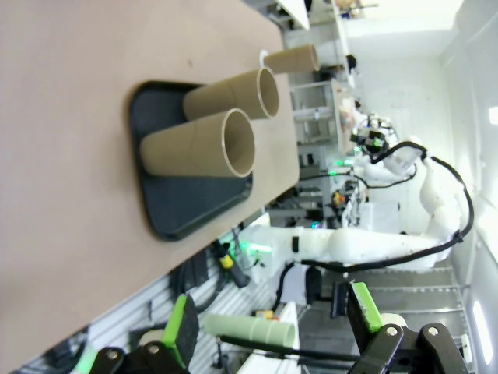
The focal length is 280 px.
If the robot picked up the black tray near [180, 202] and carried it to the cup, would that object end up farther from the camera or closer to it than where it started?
closer

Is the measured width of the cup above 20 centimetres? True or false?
false

